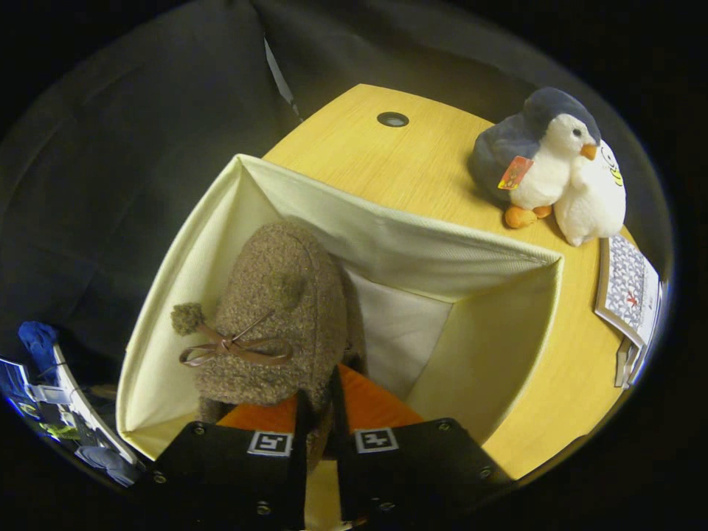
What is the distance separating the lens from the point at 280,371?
0.340 ft

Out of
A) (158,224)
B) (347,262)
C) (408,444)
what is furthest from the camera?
(158,224)

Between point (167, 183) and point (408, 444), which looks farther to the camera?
point (167, 183)

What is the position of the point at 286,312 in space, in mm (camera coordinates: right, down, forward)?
(-36, 29, 124)

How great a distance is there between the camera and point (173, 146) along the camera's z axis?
1.366ft

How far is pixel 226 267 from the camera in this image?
144mm

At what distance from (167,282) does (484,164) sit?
35.4 centimetres

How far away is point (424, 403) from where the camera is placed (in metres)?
0.17

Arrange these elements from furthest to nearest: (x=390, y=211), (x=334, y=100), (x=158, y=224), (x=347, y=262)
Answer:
(x=158, y=224), (x=334, y=100), (x=347, y=262), (x=390, y=211)

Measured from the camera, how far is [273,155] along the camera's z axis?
1.140ft

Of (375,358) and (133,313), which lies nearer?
(375,358)

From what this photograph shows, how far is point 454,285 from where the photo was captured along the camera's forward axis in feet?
0.58

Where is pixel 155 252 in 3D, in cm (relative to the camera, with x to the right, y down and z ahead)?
(-60.8, -5.5, 56.8)

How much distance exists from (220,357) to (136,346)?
0.06m

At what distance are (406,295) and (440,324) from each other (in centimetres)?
5.2

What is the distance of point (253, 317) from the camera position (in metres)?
0.12

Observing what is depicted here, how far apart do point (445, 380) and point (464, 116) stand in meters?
0.54

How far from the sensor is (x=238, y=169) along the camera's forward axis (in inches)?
4.87

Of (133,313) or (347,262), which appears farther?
(133,313)

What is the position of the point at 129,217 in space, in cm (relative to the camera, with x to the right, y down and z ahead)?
(-58.6, -16.2, 42.4)

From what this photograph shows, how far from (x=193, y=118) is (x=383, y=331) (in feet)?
2.25

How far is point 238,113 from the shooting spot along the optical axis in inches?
19.45
